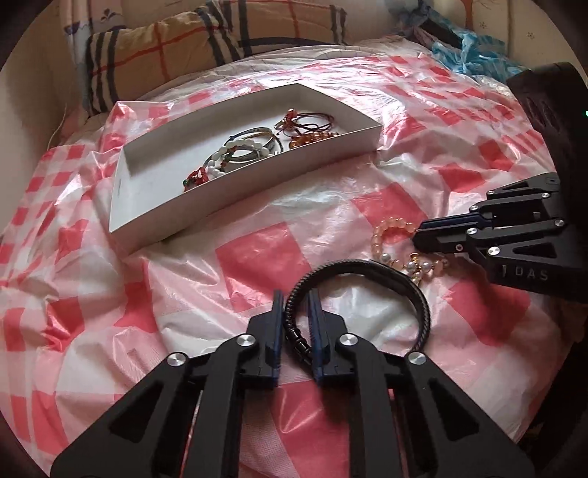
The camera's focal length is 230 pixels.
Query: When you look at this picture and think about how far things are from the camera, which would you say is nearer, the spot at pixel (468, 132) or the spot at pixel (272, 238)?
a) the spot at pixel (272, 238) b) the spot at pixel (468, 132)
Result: a
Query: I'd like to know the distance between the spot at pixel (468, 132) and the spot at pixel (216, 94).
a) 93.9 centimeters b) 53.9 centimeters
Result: b
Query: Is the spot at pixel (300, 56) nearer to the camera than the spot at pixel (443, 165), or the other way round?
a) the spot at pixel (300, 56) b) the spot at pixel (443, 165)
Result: b
